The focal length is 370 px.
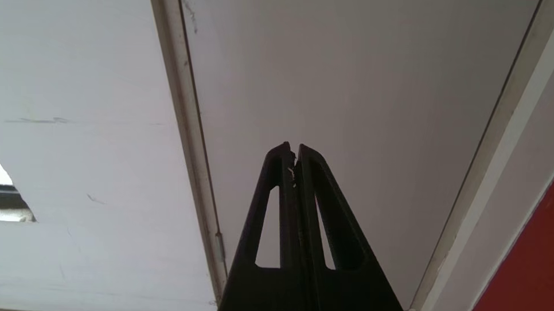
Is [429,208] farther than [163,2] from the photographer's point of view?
Yes

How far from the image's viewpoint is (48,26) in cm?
56.3

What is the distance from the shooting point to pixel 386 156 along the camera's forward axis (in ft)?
2.301

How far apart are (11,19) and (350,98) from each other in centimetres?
54.1

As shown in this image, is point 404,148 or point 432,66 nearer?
point 432,66

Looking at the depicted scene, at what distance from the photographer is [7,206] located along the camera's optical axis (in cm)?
87.9

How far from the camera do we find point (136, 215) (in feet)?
2.672

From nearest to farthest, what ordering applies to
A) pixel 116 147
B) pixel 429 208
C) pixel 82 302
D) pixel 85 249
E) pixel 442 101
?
1. pixel 442 101
2. pixel 116 147
3. pixel 429 208
4. pixel 85 249
5. pixel 82 302

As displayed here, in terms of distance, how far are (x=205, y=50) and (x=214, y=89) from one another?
7.0 cm

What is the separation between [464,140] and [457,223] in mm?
213

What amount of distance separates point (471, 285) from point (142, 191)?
0.772 metres

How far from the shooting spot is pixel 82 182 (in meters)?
0.765

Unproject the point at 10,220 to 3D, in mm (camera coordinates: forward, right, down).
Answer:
(870, -646, 158)

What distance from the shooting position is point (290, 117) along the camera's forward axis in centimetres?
66.5

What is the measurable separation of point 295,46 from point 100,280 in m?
0.842

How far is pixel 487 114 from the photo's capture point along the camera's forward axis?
2.082 ft

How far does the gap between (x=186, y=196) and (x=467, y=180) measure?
1.808ft

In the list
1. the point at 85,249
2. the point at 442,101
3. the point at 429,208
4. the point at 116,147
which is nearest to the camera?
the point at 442,101

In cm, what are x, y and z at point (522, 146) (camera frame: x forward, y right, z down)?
(63.0, 40.2, -1.3)

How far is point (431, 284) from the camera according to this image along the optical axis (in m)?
0.930

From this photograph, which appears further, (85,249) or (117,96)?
(85,249)

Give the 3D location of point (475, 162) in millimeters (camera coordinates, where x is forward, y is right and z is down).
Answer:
(698, 361, 13)

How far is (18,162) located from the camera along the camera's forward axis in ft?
2.435
